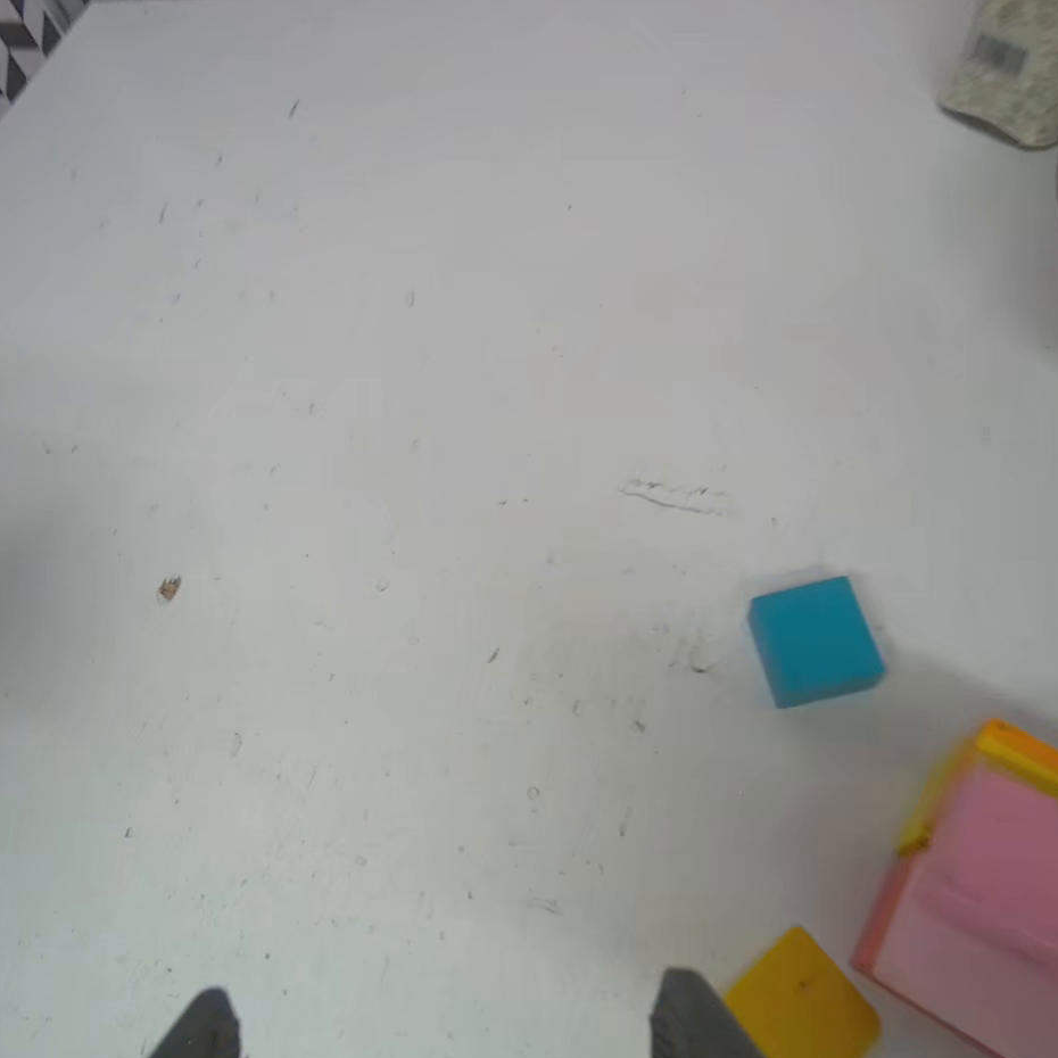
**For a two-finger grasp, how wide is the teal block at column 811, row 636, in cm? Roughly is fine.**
3cm

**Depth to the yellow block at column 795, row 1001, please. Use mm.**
194mm

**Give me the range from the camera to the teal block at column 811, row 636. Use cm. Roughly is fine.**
22cm

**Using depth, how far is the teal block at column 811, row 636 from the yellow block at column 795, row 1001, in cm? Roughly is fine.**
9cm

